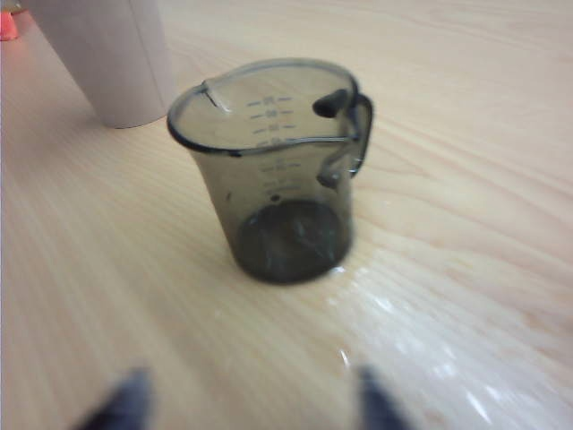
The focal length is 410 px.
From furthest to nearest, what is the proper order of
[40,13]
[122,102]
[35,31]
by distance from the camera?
[35,31] → [122,102] → [40,13]

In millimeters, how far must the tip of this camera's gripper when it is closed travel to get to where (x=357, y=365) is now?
40

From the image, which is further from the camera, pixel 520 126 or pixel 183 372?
pixel 520 126

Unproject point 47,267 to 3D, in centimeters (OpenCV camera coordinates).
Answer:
(-10.3, 2.3, 17.3)

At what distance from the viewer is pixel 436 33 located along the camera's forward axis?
0.975ft

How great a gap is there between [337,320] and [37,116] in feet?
0.879

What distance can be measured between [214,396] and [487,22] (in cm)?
31.1

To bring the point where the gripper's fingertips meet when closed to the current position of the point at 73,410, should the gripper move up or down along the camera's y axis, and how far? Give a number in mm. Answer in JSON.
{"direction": "down", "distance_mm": 23}

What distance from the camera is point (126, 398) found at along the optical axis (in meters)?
0.083

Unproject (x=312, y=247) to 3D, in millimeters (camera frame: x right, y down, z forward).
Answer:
(8, 12, 143)

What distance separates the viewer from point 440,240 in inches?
6.05

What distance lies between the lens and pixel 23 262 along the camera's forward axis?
177 mm

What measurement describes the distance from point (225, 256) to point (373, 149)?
0.304ft

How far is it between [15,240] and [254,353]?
0.134 meters

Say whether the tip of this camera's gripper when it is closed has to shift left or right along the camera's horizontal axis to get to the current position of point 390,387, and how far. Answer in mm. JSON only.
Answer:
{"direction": "right", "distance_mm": 37}

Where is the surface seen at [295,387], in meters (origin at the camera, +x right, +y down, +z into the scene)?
(0.001, 0.051, 0.121)

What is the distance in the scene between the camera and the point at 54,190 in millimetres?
216

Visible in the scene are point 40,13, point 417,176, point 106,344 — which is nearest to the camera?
point 106,344

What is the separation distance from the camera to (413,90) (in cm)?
24.1

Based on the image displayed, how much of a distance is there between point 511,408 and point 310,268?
0.072m

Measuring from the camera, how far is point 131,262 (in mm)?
168

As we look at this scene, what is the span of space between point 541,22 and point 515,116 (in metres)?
0.133

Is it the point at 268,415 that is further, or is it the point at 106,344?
the point at 106,344

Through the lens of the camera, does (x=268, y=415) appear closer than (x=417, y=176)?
Yes

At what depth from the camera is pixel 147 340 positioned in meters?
0.139

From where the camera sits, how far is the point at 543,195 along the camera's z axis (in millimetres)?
163

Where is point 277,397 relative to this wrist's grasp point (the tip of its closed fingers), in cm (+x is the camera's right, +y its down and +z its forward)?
(0.5, 1.6, 2.4)
